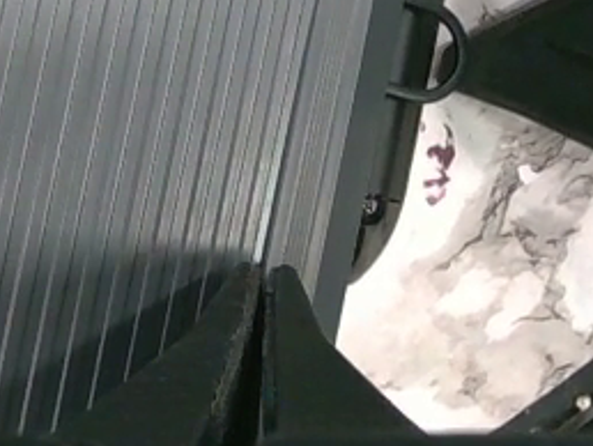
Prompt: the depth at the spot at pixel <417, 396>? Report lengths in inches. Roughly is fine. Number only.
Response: 11

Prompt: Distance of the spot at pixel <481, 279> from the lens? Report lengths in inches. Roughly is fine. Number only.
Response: 12

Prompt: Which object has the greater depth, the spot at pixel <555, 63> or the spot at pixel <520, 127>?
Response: spot at pixel <520, 127>

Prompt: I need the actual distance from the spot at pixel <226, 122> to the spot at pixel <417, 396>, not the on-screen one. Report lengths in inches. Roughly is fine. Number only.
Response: 7

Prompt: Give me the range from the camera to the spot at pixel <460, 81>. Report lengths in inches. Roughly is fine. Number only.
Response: 10

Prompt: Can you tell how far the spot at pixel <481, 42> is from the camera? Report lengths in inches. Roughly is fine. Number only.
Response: 10

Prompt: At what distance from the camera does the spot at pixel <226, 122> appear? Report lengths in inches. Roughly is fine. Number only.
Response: 6

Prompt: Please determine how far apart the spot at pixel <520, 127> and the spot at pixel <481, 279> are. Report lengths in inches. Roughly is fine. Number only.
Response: 2

